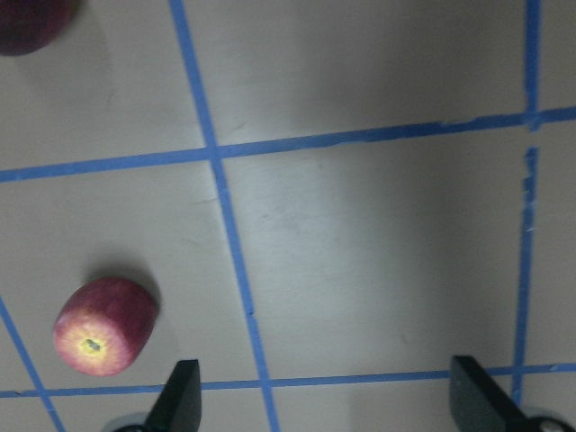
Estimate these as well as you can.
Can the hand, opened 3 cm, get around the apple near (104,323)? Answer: no
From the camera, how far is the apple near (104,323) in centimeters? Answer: 32.6 cm
